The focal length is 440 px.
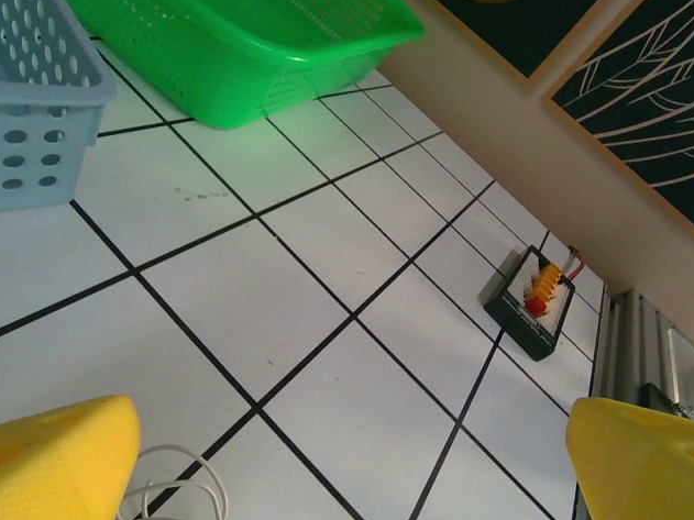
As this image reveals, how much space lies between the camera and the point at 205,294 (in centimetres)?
25.0

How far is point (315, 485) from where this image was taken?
0.215 metres

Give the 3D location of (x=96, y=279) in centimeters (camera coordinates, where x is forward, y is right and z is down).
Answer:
(22.2, -12.9, 1.0)

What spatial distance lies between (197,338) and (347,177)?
8.97 inches

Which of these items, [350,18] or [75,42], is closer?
[75,42]

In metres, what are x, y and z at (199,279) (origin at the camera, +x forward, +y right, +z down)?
(0.255, -0.087, 0.012)

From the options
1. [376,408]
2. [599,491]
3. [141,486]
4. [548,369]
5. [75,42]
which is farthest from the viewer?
[548,369]

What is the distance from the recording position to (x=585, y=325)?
1.554 ft

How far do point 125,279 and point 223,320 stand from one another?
56mm

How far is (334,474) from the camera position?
0.735ft

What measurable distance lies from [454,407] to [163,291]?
202 mm

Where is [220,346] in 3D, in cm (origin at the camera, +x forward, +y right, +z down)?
(23.5, -6.9, 4.7)

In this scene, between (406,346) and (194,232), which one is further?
(406,346)

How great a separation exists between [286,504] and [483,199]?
437mm

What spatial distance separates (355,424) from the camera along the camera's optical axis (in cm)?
24.9

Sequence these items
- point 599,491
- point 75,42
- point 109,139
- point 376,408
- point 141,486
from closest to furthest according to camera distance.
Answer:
point 599,491
point 141,486
point 75,42
point 376,408
point 109,139

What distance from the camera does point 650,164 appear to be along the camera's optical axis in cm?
56.3

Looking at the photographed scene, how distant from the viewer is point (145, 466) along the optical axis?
0.183 m

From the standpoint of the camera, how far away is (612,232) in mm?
613

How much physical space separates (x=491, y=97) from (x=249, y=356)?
1.816ft

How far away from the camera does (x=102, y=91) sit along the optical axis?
0.616 ft

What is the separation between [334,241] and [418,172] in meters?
0.197

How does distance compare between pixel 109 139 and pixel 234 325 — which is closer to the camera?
pixel 234 325
